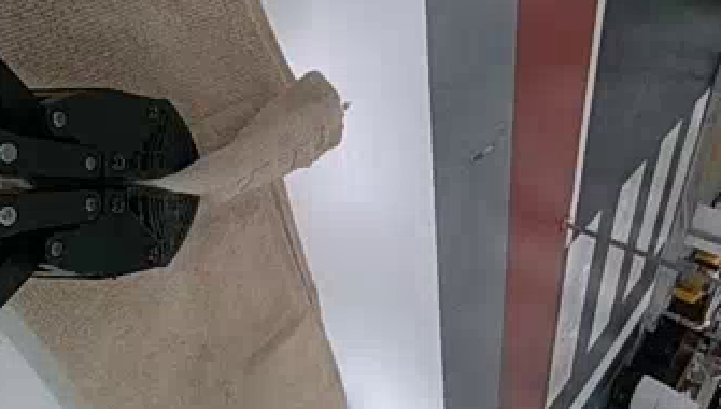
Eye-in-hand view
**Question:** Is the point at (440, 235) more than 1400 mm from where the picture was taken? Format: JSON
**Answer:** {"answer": true}

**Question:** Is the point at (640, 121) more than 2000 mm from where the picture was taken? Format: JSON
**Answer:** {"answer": true}

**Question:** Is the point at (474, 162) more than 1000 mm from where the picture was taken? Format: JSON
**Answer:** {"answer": true}

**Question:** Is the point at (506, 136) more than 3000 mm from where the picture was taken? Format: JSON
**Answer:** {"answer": false}

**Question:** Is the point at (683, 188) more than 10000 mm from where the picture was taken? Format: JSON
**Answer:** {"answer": false}

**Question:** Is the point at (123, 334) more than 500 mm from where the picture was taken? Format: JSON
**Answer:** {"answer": false}

